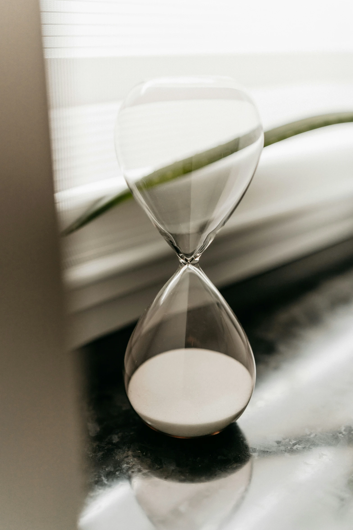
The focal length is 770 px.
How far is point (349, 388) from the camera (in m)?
0.39
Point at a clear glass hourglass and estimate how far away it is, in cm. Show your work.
Position in the image: (189, 209)
Edges: (189, 79), (189, 437)
Span in pixels = 437 − 79 = 358 px
True span ≈ 14.8 cm
Distance from the camera = focal length × true span ÷ span in pixels = 770 × 14.8 ÷ 358 = 31.8 cm
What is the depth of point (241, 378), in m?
0.34
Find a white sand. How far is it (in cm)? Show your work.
Position in the image: (190, 391)
Edges: (127, 394), (252, 387)
Span in pixels = √((252 − 127)² + (394 − 387)²) = 125 px
True span ≈ 5.4 cm
Distance from the camera = focal length × true span ÷ span in pixels = 770 × 5.4 ÷ 125 = 33.3 cm
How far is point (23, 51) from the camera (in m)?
0.42
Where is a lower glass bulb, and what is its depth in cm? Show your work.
Position in the image: (188, 359)
Edges: (188, 264), (190, 437)
Span in pixels = √((190 − 188)² + (437 − 264)²) = 173 px
True span ≈ 7.6 cm
Distance from the camera = focal length × true span ÷ span in pixels = 770 × 7.6 ÷ 173 = 33.8 cm
